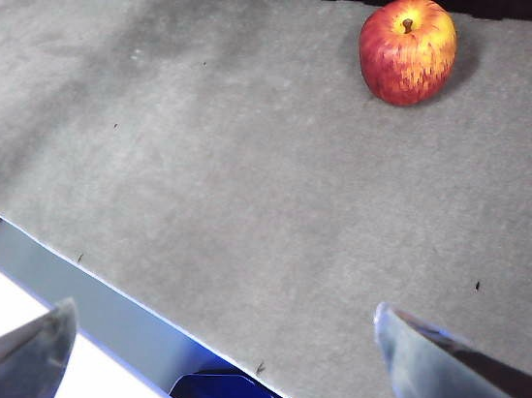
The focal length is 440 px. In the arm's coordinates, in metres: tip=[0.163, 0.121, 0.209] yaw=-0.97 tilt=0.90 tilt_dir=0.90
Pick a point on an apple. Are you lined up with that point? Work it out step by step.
Apple: pixel (408, 39)
Where the gripper would land if lowered vertically: (327, 397)
Gap right in the image ≈ 0.090 m
Gap up in the image ≈ 0.228 m
Image right, in the arm's axes = (cos(yaw), sin(yaw)) = (cos(-0.97), sin(-0.97)) = (0.565, -0.825)
Image up, in the arm's axes = (-sin(yaw), cos(yaw)) = (0.825, 0.565)
Move = gap right × image right + gap up × image up = 0.090 × (0.565, -0.825) + 0.228 × (0.825, 0.565) = (0.239, 0.055) m
New position = tip + move = (0.163, 0.121) + (0.239, 0.055) = (0.402, 0.176) m
Distance to move = √(0.239² + 0.055²) = 0.245 m
Lined up (within 0.02 m)? 0.245 ≥ 0.02, so no
